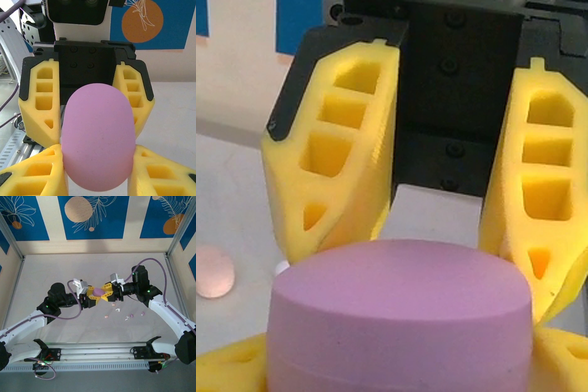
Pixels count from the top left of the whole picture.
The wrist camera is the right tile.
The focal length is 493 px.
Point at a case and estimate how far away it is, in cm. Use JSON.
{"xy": [398, 352], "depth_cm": 6.2}
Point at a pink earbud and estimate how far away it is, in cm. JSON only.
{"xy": [207, 272], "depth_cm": 46.8}
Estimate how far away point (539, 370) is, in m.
0.082
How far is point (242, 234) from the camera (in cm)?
56.3
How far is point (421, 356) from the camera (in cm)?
6.2
